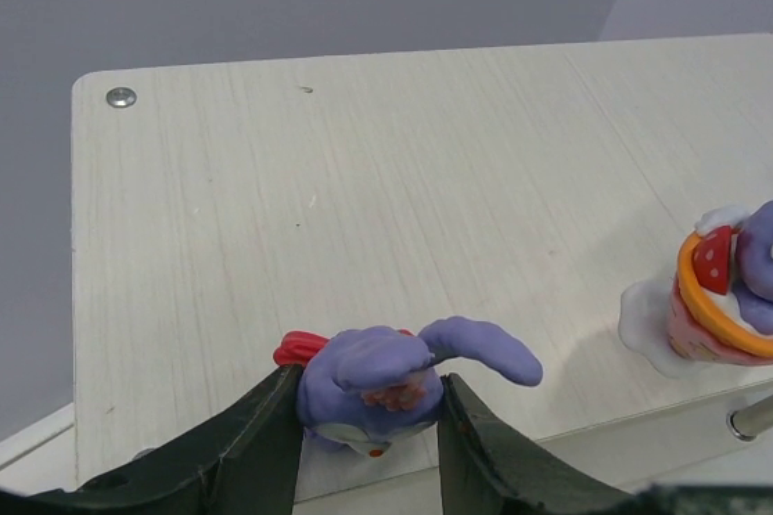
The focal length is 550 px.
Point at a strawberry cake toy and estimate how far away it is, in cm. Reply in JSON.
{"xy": [748, 299], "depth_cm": 15.5}
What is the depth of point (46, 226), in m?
0.364
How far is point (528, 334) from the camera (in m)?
0.196
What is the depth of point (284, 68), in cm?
25.1
